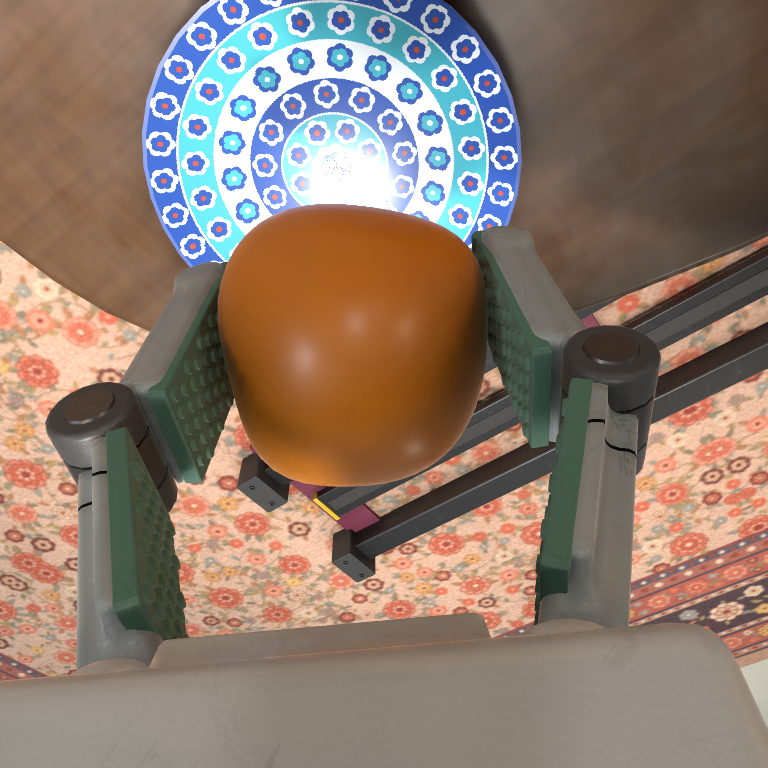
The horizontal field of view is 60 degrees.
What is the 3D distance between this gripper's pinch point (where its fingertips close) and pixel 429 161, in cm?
16.4

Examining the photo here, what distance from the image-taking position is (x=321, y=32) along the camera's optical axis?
0.854 feet

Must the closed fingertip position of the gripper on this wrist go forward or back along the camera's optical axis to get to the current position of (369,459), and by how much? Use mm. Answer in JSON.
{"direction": "back", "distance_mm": 28}

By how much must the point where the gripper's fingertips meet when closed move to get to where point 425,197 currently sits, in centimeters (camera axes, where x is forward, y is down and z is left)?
(15.0, -6.9, -2.5)

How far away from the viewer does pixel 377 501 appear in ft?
3.49

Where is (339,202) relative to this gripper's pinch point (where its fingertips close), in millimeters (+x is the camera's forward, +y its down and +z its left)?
(151, -66, 14)

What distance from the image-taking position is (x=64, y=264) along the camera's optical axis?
329mm

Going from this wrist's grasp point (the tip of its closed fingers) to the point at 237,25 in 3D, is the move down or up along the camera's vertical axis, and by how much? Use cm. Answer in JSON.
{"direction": "up", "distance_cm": 11.9}

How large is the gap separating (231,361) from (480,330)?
5.2cm

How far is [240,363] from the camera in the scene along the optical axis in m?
0.13

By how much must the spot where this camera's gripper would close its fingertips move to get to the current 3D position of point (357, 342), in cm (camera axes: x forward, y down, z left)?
(-3.6, 1.0, -0.1)

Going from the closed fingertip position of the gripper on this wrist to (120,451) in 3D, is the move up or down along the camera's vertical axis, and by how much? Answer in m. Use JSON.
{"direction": "down", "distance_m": 0.028}

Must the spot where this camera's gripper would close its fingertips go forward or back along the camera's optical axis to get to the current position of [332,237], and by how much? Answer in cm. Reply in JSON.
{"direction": "back", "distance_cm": 2.8}

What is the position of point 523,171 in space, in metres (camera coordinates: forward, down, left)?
(0.306, -0.097, -0.064)

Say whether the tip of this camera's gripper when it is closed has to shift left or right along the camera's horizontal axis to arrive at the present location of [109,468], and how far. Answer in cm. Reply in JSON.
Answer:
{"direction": "left", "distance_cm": 3.7}

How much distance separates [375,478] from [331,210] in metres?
0.06

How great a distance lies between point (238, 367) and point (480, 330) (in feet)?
0.17

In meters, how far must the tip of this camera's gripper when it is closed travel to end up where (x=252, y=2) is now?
0.16

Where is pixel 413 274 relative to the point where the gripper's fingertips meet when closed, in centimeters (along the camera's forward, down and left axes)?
(-3.0, -0.4, -1.2)

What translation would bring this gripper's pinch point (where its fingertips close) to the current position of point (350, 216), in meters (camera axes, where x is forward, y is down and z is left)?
(-0.021, -0.017, 0.001)
